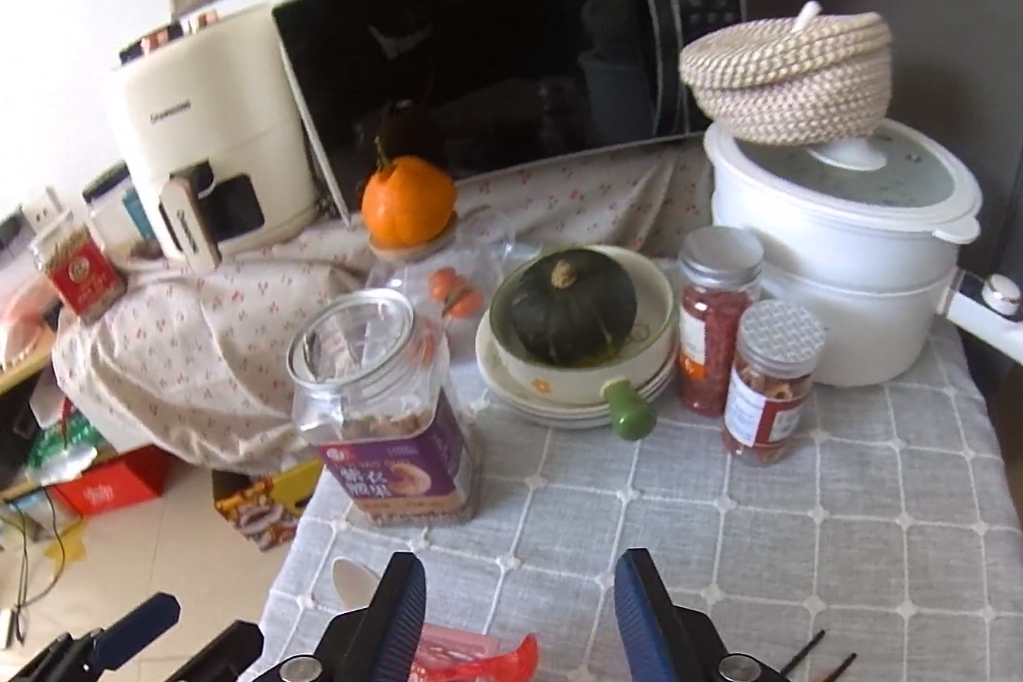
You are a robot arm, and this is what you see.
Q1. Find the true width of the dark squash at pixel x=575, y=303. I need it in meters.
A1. 0.098 m

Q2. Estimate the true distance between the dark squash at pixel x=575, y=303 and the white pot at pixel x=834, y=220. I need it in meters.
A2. 0.199 m

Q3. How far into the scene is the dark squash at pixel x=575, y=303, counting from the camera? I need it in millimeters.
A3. 397 mm

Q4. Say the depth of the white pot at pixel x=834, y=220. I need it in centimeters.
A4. 30.1 cm

